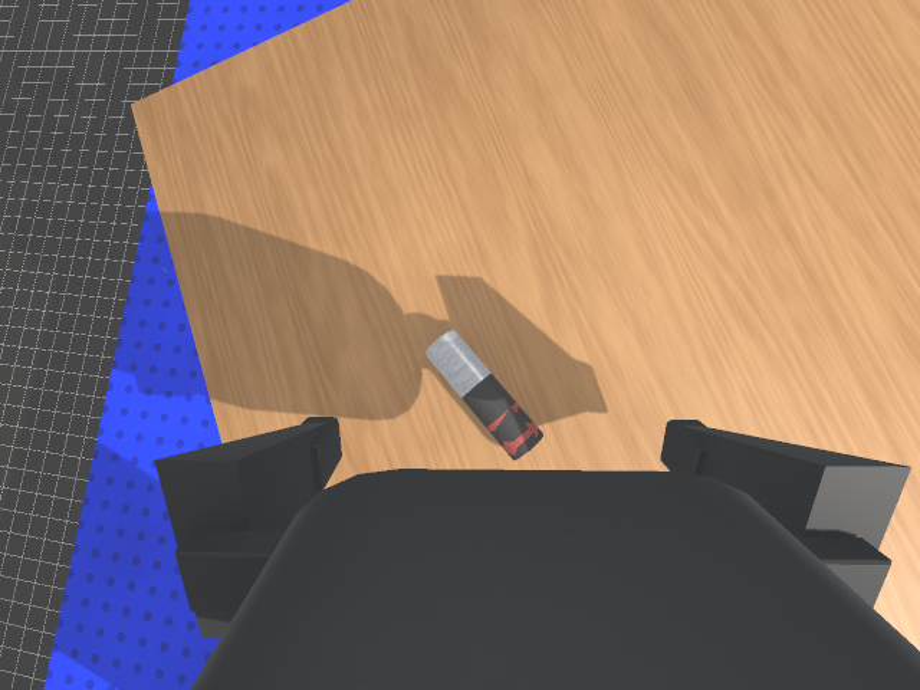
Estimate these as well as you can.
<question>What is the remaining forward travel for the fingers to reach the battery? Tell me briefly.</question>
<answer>1.7 centimetres more.</answer>
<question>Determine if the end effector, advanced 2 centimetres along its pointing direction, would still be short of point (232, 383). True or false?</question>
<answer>True</answer>
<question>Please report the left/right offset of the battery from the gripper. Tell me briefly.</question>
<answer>It comes to 0.4 centimetres to the left.</answer>
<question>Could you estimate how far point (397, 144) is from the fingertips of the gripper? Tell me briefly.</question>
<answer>13.0 centimetres in a straight line.</answer>
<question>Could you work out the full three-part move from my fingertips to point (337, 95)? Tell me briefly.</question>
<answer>It needs 6.9 centimetres to the left, 12.0 centimetres up and 8.8 centimetres forward.</answer>
